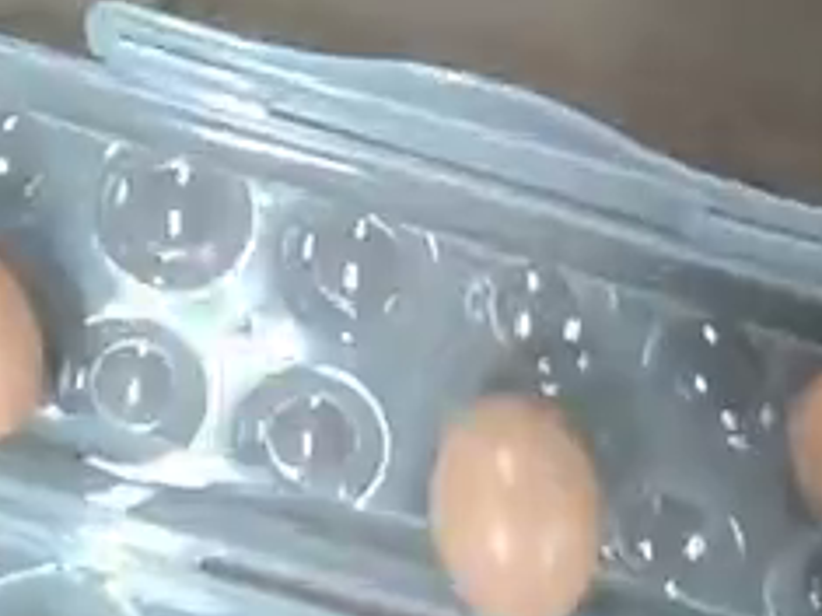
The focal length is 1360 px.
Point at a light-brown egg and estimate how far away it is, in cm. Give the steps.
Location: (512, 474)
Opposite edges: (431, 516), (599, 516)
Apparent size = 599 - 431 = 168 px
Real size ≈ 4.0 cm
Distance = focal length × real size / apparent size = 1360 × 4.0 / 168 = 32.4 cm
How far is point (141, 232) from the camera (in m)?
0.344
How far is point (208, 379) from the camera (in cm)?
35.1
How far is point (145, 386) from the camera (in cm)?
35.1
